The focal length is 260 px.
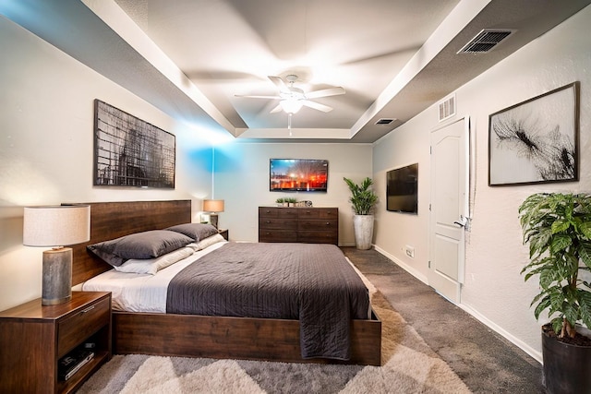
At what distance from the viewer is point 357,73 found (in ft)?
10.1

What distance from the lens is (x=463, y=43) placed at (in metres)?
2.14

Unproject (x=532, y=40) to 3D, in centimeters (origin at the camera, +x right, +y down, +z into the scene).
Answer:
(191, -126, 211)

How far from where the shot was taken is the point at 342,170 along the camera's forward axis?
629cm

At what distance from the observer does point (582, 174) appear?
1769mm

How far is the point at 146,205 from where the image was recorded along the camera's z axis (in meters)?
3.27

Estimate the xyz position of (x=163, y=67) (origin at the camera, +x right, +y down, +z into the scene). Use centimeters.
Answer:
(-134, -132, 267)

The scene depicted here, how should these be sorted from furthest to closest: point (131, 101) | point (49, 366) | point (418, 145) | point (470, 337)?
point (418, 145)
point (131, 101)
point (470, 337)
point (49, 366)

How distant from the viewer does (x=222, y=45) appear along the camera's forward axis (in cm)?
254

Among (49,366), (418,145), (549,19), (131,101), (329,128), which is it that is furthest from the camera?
(329,128)

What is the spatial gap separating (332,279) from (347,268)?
1.36 feet

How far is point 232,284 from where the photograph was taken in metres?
2.11

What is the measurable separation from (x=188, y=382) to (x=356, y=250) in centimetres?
459

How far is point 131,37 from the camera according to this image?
2158 mm

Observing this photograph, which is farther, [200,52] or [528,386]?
[200,52]

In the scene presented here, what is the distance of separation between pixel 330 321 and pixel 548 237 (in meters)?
1.47

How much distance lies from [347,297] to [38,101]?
279 centimetres

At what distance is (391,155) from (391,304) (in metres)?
3.08

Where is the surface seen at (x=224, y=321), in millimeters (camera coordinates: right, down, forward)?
(-546, 963, 2020)

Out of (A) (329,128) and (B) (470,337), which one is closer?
(B) (470,337)

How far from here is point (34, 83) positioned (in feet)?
6.46

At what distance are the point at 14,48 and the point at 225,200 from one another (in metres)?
4.56
